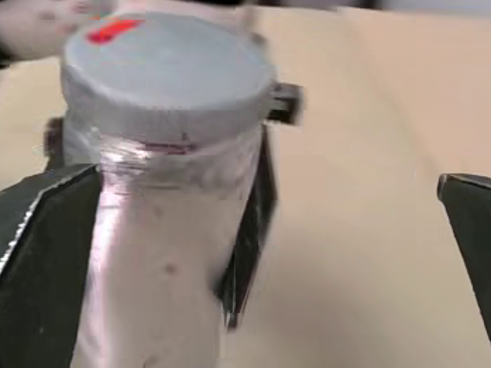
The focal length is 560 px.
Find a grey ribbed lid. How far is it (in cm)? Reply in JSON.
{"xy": [148, 76], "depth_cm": 12.5}
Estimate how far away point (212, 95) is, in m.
0.12
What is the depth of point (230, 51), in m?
0.14
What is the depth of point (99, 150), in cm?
12.3
